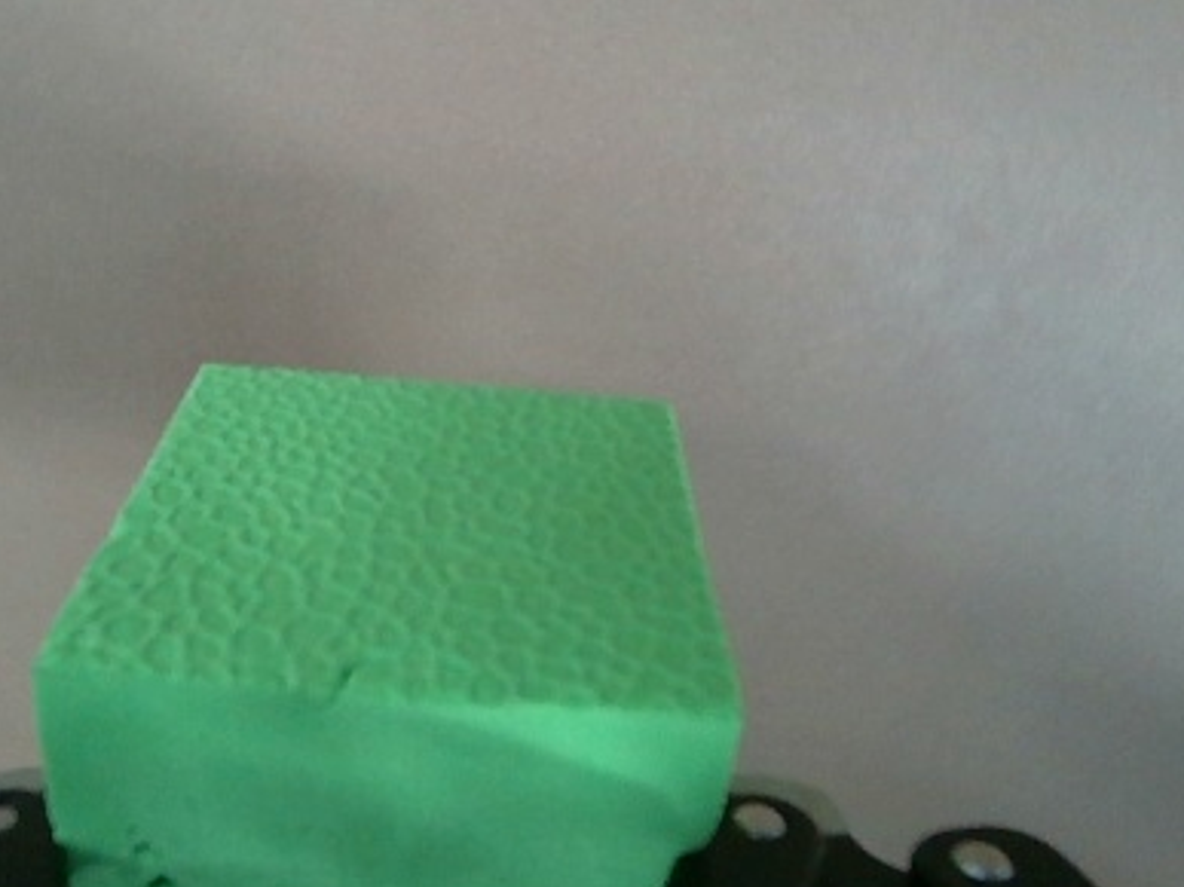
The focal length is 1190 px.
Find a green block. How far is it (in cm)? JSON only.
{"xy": [393, 711], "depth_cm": 9.9}
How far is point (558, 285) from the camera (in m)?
0.24
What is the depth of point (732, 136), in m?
0.24
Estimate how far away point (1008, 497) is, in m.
0.25
